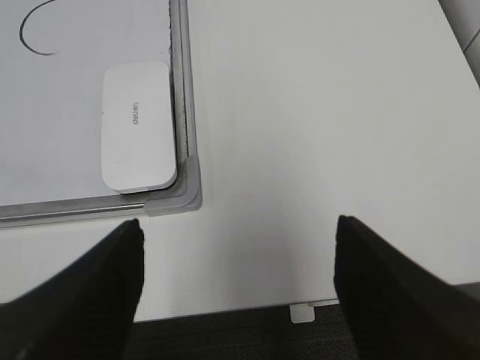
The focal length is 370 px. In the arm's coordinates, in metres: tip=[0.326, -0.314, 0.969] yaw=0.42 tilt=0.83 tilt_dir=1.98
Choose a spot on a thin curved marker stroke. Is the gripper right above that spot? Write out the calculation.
Thin curved marker stroke: pixel (20, 33)
Going straight down, the gripper lands at: (233, 290)
Offset right in the picture ~ -0.233 m
Offset up in the picture ~ 0.276 m
Picture right, in the arm's axes = (cos(yaw), sin(yaw)) = (cos(0.42), sin(0.42)) = (0.913, 0.408)
Picture up, in the arm's axes = (-sin(yaw), cos(yaw)) = (-0.408, 0.913)
Move = offset right * picture right + offset up * picture up = -0.233 * (0.913, 0.408) + 0.276 * (-0.408, 0.913) = (-0.325, 0.157) m
New position = tip + move = (0.326, -0.314) + (-0.325, 0.157) = (0.001, -0.157) m
Length of the move = sqrt((-0.325)**2 + 0.157**2) = 0.361 m
Lined up (within 0.02 m)? 0.361 >= 0.02, so no
